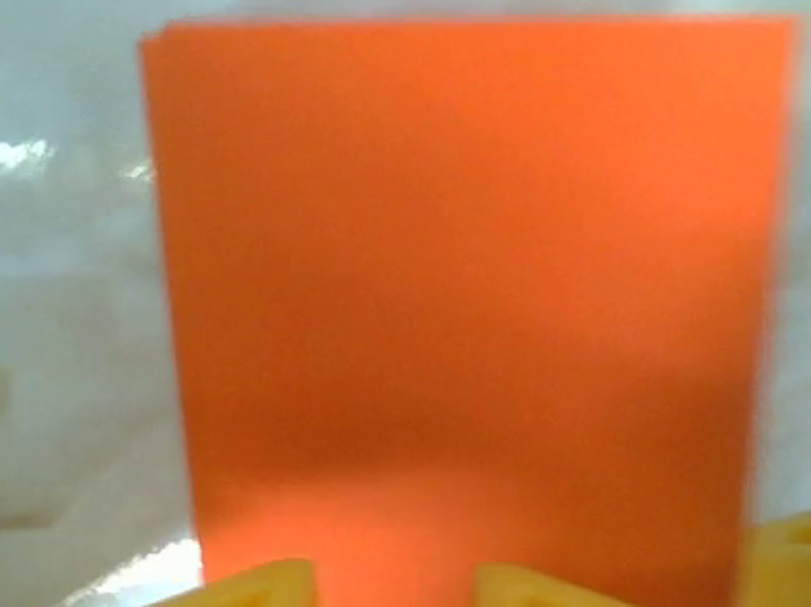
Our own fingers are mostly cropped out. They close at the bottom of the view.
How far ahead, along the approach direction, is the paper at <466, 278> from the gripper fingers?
0.017 meters.
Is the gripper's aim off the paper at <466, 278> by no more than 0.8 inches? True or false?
False.
